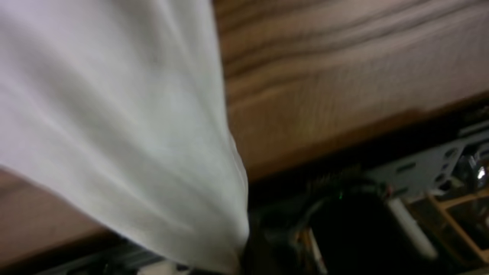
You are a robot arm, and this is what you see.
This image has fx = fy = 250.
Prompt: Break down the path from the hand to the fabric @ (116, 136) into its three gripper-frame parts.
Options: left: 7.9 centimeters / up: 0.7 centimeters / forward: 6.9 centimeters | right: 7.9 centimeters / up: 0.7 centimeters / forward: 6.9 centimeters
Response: left: 7.9 centimeters / up: 0.7 centimeters / forward: 6.9 centimeters

